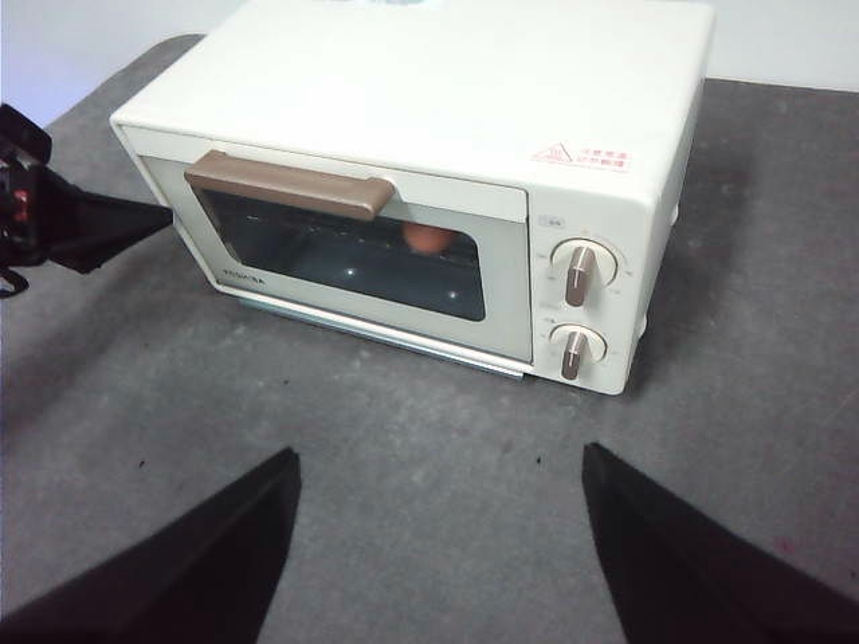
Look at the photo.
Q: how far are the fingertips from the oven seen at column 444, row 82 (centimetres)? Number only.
31.4

